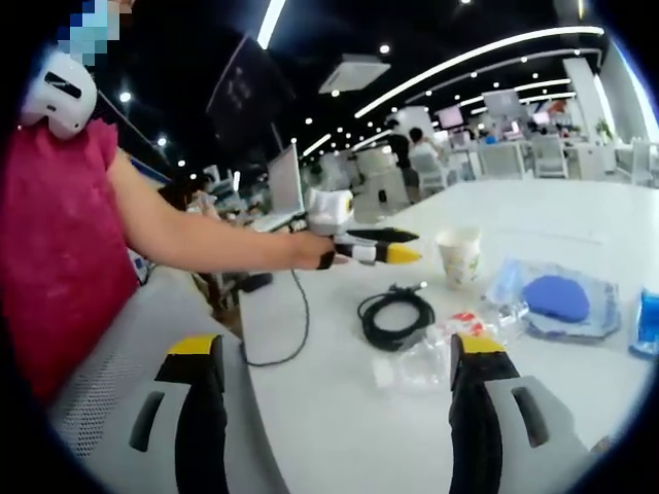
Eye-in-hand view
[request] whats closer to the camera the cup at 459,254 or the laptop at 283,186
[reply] the cup
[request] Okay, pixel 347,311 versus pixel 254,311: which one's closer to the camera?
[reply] pixel 347,311
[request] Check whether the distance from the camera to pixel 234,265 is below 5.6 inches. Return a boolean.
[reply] false
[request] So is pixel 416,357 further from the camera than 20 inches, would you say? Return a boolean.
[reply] false
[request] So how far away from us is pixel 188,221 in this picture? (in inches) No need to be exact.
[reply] 10 inches
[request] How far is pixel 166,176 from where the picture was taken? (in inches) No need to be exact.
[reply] 133 inches
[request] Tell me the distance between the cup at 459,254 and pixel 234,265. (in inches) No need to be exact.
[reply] 13 inches
